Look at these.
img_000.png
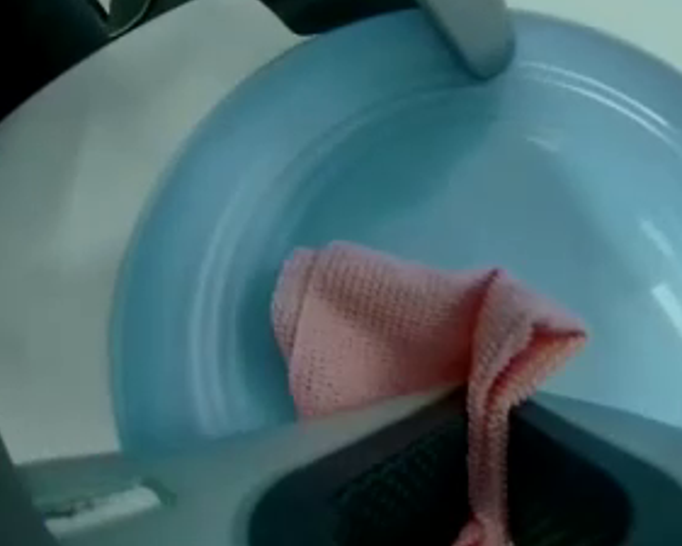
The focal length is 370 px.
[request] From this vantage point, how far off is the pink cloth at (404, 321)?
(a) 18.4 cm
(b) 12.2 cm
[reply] b
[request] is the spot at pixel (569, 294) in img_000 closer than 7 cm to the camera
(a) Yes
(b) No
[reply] b
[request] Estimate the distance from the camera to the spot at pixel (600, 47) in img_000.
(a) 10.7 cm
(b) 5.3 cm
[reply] a
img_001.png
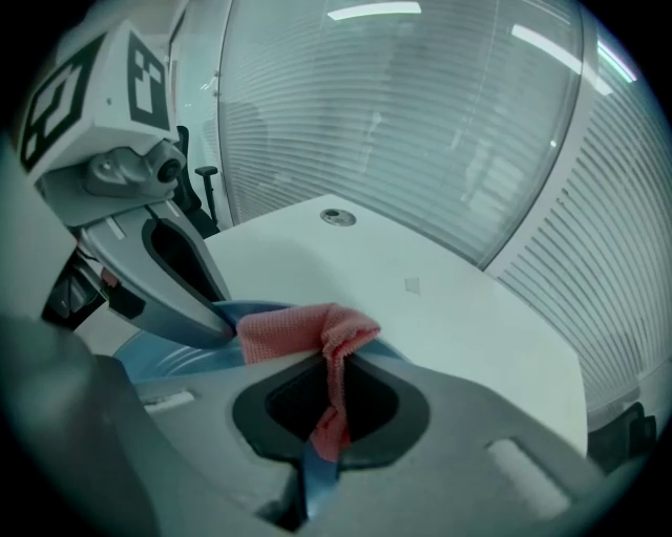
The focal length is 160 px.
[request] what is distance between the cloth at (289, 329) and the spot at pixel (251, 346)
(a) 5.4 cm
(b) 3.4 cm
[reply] b
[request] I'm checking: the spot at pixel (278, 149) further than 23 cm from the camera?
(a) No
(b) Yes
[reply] b
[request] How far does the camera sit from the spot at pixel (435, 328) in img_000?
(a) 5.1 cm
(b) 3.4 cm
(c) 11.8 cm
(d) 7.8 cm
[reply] c
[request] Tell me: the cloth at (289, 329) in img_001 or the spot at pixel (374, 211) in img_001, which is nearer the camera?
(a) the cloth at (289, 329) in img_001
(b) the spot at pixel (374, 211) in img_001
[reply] a
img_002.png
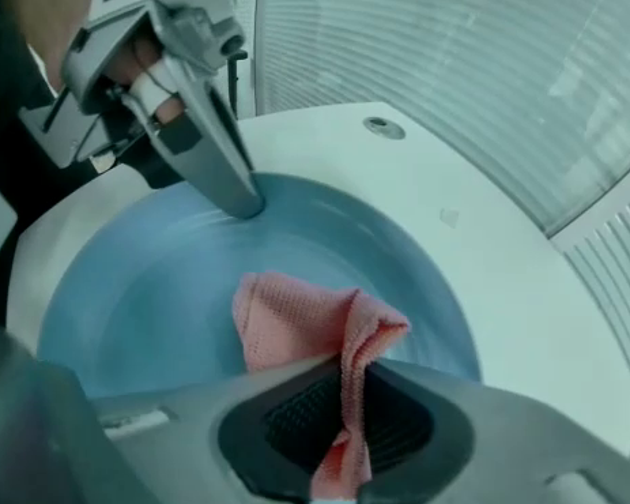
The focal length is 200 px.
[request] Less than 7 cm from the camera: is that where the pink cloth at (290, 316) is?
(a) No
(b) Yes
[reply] a
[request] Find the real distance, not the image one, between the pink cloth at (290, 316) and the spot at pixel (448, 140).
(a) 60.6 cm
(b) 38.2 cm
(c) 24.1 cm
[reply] b
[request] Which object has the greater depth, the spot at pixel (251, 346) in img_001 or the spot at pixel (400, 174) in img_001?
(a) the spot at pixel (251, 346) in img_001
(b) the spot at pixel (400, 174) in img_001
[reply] b
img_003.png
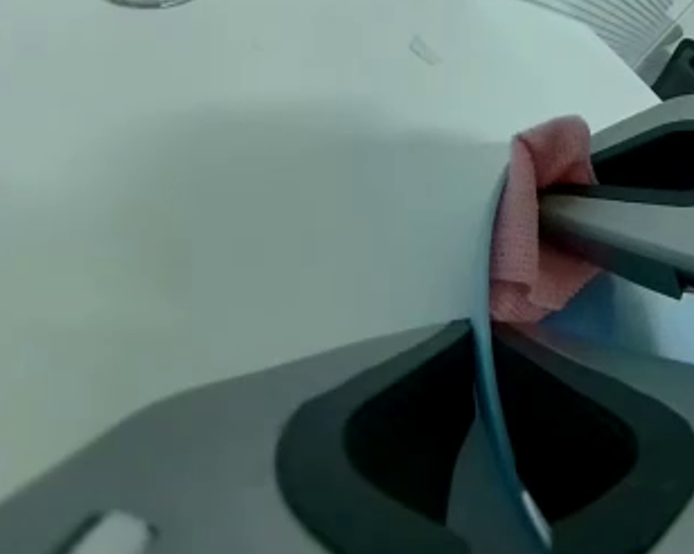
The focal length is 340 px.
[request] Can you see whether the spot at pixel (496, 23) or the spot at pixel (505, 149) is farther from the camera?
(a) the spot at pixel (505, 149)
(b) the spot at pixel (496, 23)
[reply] b
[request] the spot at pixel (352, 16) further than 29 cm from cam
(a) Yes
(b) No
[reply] b
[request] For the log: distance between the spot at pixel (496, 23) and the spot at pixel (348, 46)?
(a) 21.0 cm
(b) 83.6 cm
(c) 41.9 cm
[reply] a
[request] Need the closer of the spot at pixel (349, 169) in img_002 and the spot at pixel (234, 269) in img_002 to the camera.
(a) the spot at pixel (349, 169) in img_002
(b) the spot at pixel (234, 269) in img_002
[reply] b
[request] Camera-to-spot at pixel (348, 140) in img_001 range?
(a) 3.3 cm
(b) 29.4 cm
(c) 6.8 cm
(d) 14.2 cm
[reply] b
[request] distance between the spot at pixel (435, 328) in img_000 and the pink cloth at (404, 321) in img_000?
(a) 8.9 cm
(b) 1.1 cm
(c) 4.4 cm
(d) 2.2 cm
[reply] b
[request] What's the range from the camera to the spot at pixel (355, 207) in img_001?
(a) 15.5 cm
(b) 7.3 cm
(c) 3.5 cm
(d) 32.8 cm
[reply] d
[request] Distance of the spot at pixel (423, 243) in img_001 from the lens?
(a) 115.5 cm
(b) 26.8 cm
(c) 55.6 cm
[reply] b
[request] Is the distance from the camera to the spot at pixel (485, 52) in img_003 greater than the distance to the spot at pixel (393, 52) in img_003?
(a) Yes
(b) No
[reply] a
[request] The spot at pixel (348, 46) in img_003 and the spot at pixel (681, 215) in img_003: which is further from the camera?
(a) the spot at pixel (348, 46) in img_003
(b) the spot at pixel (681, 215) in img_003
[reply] a
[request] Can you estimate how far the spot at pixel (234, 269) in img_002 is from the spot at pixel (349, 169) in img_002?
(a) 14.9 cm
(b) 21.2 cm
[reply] a
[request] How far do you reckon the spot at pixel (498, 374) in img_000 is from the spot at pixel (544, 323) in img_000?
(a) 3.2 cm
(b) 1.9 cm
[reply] b
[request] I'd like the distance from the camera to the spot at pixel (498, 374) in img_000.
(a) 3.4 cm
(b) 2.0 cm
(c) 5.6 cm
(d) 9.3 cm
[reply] d
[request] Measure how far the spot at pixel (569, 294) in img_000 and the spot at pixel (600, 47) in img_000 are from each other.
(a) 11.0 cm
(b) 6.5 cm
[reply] a
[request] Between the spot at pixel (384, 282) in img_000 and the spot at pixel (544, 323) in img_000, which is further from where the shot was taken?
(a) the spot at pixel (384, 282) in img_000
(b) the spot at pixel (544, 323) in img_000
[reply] a
